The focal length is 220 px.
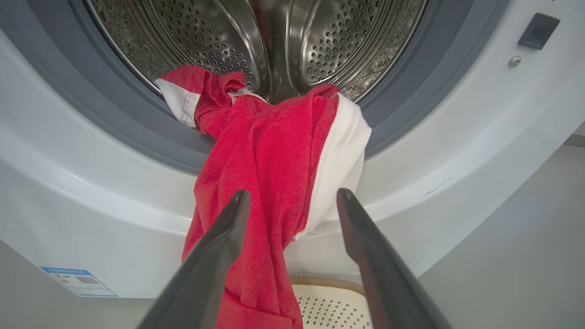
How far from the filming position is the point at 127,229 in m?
0.25

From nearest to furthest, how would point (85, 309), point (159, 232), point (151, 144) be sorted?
point (151, 144)
point (159, 232)
point (85, 309)

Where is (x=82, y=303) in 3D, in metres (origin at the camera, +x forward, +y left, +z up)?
(0.383, 0.385, -0.229)

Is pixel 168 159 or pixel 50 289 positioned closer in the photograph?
pixel 168 159

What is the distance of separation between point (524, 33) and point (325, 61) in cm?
38.0

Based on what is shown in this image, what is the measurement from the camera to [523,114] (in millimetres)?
182

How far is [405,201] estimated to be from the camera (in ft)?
0.83

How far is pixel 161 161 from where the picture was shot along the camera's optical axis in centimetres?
21.5

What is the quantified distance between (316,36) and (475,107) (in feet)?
1.22

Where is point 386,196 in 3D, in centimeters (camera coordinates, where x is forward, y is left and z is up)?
(25.0, -10.6, -2.2)

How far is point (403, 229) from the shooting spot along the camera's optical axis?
0.29 m

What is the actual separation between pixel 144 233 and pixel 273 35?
43.1 cm

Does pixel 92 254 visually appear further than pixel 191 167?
Yes

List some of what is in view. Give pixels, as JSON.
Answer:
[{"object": "gasket", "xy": [402, 92]}]

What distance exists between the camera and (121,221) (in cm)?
24.2

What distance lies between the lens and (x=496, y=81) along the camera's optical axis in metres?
0.18

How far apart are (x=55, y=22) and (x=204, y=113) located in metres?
0.13

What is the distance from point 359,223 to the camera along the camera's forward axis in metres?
0.08
